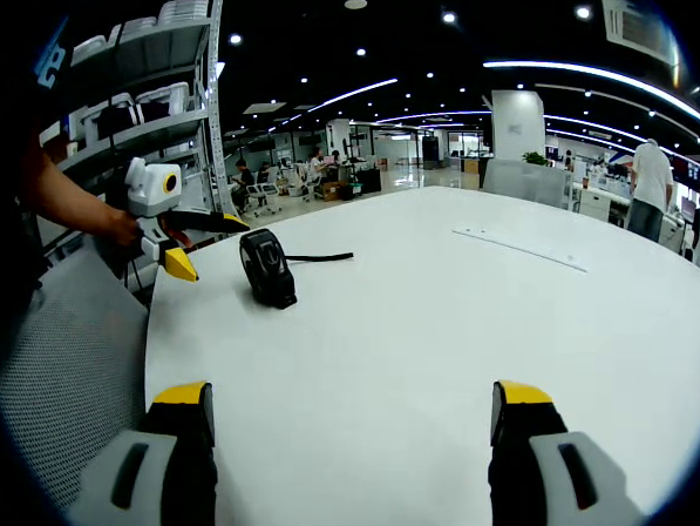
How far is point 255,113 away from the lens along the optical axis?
4.990m

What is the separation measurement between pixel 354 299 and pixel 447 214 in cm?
45.5

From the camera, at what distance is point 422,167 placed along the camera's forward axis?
5.718 meters

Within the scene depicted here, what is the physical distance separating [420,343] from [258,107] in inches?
243.59

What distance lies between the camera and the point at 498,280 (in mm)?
304

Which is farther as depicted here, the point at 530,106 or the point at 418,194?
the point at 530,106

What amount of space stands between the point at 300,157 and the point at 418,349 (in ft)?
21.053

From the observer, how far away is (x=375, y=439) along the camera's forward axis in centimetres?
13.7

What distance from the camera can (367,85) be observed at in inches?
180.56

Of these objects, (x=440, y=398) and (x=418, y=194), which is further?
(x=418, y=194)

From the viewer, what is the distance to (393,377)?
18.7 cm

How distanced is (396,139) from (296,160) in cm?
260.9

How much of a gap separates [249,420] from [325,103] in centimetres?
668.3

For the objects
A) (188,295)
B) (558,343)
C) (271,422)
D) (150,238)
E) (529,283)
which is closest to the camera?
(271,422)

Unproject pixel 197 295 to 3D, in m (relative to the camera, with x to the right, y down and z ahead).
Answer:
(-0.246, 0.050, 0.344)

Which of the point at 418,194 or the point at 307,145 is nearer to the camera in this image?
the point at 418,194

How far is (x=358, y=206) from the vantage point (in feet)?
2.580

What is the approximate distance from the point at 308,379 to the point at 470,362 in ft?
0.466

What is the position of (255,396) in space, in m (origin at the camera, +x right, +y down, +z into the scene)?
(-0.081, 0.111, 0.176)

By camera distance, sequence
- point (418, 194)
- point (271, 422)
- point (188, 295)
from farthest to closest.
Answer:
1. point (418, 194)
2. point (188, 295)
3. point (271, 422)

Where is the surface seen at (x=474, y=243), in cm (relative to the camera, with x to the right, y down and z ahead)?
(23.6, -3.8, 42.9)

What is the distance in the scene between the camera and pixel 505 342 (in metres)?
0.200

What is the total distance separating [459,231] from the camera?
0.492 meters
